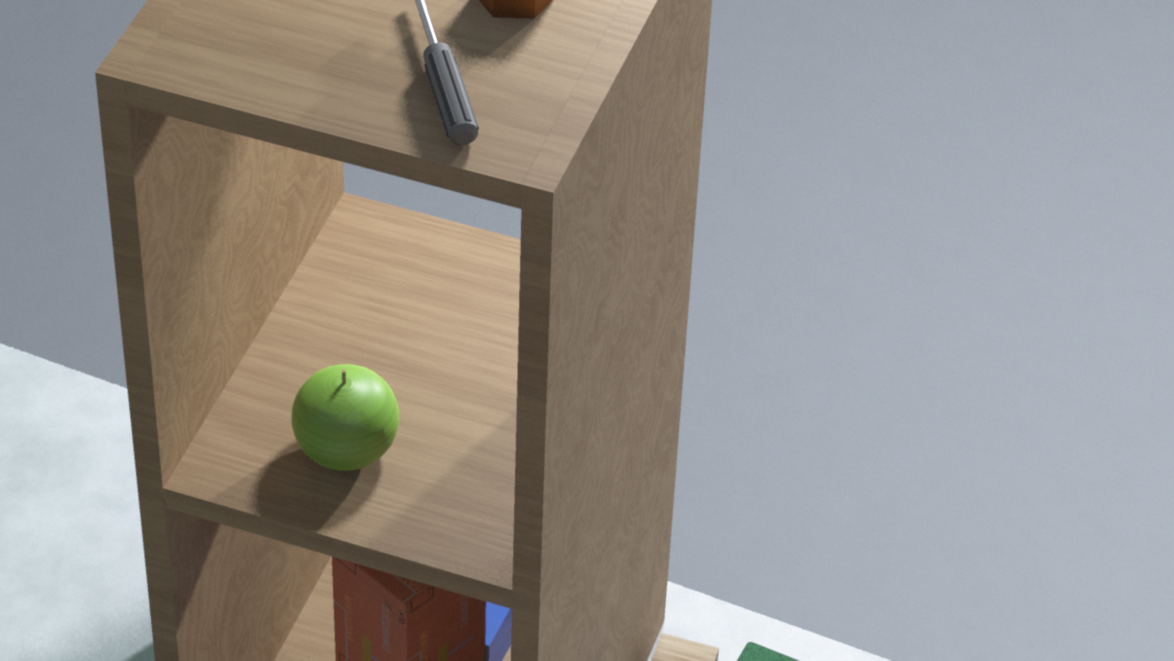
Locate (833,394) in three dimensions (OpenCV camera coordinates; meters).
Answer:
(0.280, 0.073, 3.577)

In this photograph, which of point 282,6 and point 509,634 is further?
point 509,634

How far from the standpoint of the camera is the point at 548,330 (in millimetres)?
1660

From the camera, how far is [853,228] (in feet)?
12.380

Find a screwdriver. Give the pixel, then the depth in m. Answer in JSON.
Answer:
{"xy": [447, 85], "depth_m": 1.623}

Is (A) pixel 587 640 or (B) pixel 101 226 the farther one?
(B) pixel 101 226

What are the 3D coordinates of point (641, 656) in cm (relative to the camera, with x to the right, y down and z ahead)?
(3.7, 22.5, 218.2)

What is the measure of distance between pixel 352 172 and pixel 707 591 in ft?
2.530

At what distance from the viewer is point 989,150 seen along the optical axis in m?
3.881

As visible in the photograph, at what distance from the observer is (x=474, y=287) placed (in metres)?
1.993

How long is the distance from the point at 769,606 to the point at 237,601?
1361 millimetres

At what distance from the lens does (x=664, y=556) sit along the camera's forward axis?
2.168 meters

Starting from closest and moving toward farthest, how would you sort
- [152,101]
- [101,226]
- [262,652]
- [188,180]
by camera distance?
1. [152,101]
2. [188,180]
3. [262,652]
4. [101,226]

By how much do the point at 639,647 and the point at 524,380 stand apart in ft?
1.695

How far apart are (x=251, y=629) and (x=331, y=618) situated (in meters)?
0.107

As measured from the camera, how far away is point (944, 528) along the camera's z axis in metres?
3.438

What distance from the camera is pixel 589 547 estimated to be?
1.910 m

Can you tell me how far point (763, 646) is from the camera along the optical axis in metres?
2.191
